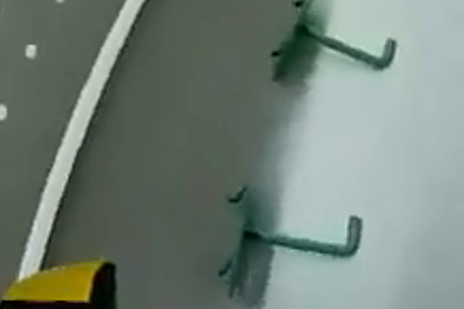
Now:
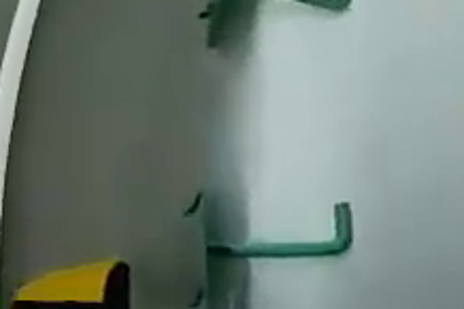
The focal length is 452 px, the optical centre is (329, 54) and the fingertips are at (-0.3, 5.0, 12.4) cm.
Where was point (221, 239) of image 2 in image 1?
[254, 226]
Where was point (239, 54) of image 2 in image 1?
[296, 90]
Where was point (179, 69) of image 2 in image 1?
[246, 92]
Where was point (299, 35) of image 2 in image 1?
[346, 83]
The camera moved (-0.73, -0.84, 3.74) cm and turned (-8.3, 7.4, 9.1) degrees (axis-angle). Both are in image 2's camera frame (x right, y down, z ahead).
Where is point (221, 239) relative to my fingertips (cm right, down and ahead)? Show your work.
Same point in image 1: (254, 226)
Lens distortion: noticeable, but triangulation still works here
With the camera's turn undone = (254, 226) rotated by (8.3, -7.4, -9.1) degrees = (220, 172)
Disparity in y = 172 - 239 = -67 px
Pixels from centre = 172 - 54 = 118 px
Depth = (focal length * move down - pixels from centre * move ahead) / disparity = (452 * (-0.84) - 118 * 3.74) / (-67) = (-379.68 - 441.32) / (-67) = -821 / (-67) = 12.3 cm
Right of the camera: about -3.2 cm
Down from the camera: about 5.5 cm
Offset = (right, down, depth) - fingertips = (-3.2, 5.5, 12.3) - (-0.3, 5.0, 12.4) = (-2.9, 0.5, -0.1) cm
Between the fingers? maybe
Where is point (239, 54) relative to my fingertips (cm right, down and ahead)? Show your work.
Same point in image 1: (296, 90)
Lens distortion: small
With the camera's turn undone = (296, 90) rotated by (8.3, -7.4, -9.1) degrees = (238, 34)
Disparity in y = 34 - 54 = -20 px
Pixels from centre = 34 - 54 = -20 px
Depth = (focal length * move down - pixels from centre * move ahead) / disparity = (452 * (-0.84) - (-20) * 3.74) / (-20) = (-379.68 - (-74.8)) / (-20) = -304.88 / (-20) = 15.2 cm
Right of the camera = (x - centre x) * depth / focal length = (239 - 329) * 15.2 / 452 = -3.0 cm
Down from the camera = (y - centre y) * depth / focal length = (54 - 54) * 15.2 / 452 = 0.0 cm
Offset = (right, down, depth) - fingertips = (-3.0, 0.0, 15.2) - (-0.3, 5.0, 12.4) = (-2.7, -5.0, 2.8) cm
Between the fingers? no
